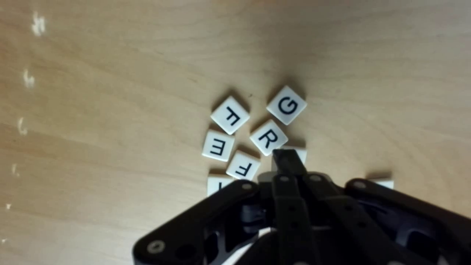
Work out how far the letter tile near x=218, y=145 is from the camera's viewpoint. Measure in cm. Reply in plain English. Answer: The letter tile near x=218, y=145 lies at roughly 17.7 cm from the camera.
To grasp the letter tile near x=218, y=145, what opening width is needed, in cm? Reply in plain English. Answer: The letter tile near x=218, y=145 is roughly 1.9 cm across.
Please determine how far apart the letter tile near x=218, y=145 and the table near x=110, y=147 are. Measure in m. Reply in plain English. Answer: Measured in 3D, the distance from the letter tile near x=218, y=145 to the table near x=110, y=147 is 0.075 m.
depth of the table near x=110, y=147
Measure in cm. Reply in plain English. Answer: From the viewpoint of this photo, the table near x=110, y=147 is 18.5 cm away.
